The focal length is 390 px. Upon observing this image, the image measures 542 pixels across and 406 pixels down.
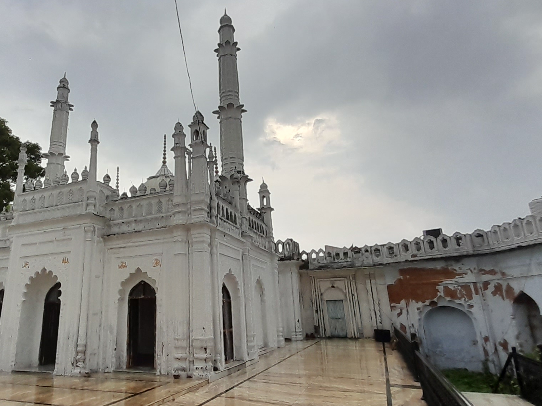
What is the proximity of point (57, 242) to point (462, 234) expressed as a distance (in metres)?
13.5

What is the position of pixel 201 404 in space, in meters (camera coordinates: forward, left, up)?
(6.04, 1.13, -3.19)

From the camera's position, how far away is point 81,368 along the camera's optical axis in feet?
28.3

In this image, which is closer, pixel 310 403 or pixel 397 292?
pixel 310 403

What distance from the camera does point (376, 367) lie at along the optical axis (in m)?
9.56

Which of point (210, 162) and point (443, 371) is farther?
point (443, 371)

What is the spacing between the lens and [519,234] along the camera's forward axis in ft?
43.5

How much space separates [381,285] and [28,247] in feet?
43.2

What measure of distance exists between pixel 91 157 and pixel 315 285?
11408 mm

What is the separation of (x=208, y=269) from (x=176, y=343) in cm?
185

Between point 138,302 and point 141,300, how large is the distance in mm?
175

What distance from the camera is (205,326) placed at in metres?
8.73

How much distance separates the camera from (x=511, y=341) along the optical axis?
44.9 feet

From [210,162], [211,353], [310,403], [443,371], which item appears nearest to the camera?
[310,403]

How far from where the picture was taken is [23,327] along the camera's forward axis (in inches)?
384

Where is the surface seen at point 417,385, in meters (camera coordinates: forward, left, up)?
(7.72, -2.58, -3.34)

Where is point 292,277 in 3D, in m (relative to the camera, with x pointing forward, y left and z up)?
(16.73, -0.78, -3.12)

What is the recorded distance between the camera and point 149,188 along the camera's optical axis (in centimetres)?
1237

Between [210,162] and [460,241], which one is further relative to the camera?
[460,241]

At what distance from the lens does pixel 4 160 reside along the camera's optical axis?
54.9 ft

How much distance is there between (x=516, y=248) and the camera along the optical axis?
13249mm

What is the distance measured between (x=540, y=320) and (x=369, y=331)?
5.48 metres

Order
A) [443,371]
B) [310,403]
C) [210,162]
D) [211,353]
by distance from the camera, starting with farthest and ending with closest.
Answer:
[443,371], [210,162], [211,353], [310,403]
